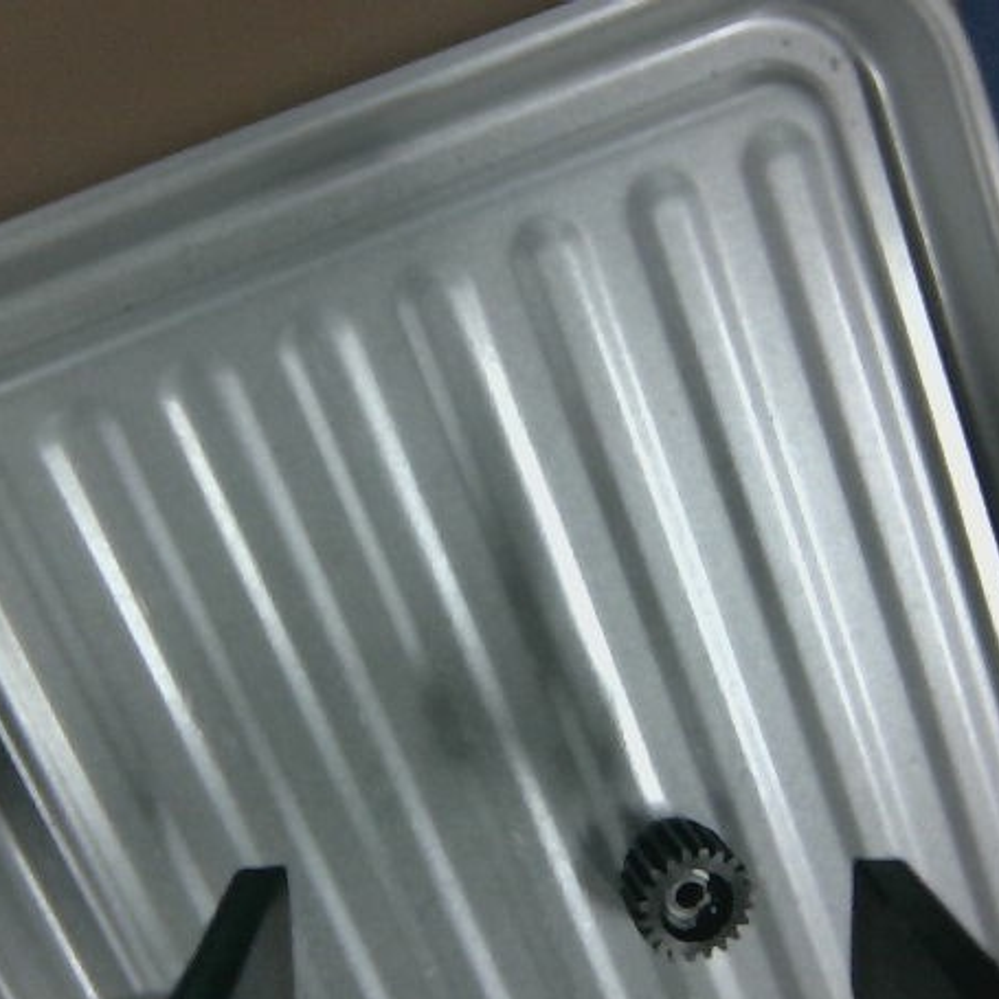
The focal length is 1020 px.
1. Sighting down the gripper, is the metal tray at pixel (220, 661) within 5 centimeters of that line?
no
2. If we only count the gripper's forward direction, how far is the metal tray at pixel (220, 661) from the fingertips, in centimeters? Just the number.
2
